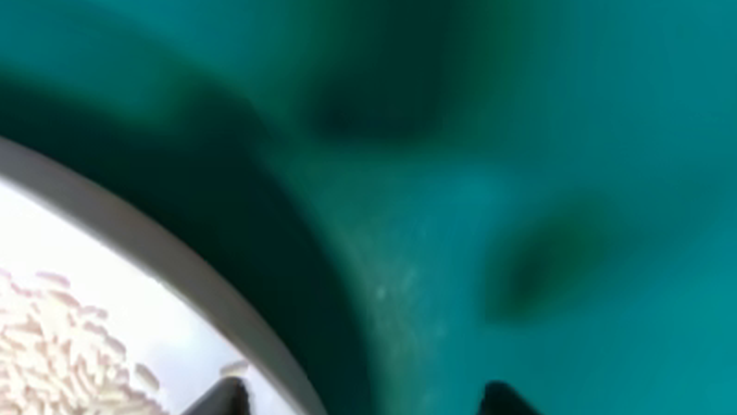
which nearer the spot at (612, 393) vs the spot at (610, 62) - The spot at (610, 62)
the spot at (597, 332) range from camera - 0.114 meters
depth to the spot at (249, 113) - 0.098 meters
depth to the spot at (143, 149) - 0.101 meters
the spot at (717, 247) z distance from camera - 0.104 meters
